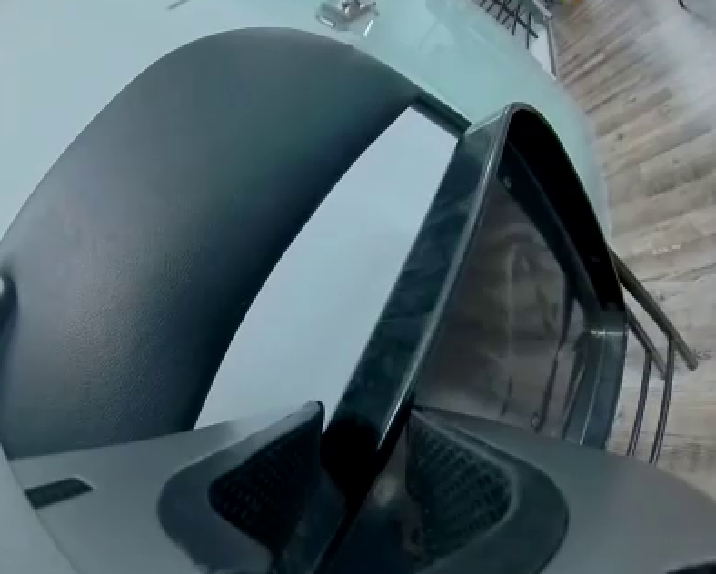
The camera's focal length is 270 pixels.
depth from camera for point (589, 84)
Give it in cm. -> Around 106.4cm.
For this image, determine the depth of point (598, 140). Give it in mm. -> Around 895mm.
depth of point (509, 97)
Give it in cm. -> Around 64.6cm.
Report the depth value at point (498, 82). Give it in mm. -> Around 652mm.
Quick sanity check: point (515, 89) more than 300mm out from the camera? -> Yep.
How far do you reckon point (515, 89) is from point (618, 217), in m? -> Around 0.557m.
